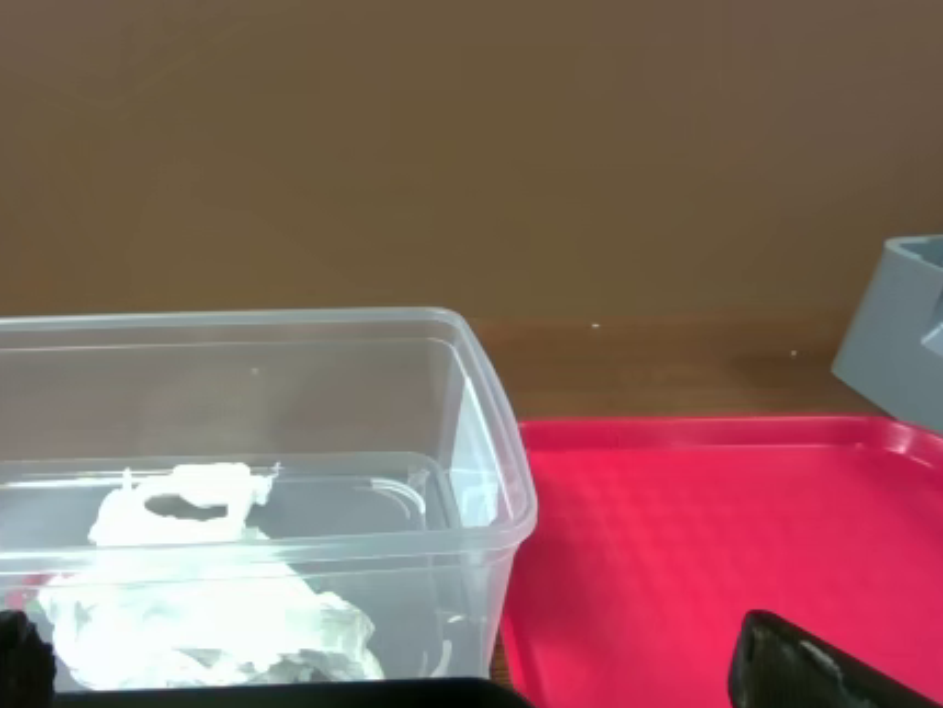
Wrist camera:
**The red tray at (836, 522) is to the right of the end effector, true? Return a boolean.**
True

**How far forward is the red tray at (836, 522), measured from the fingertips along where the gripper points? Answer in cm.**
24.1

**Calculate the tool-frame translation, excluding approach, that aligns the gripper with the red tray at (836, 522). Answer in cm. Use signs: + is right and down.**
(23.9, 15.5)

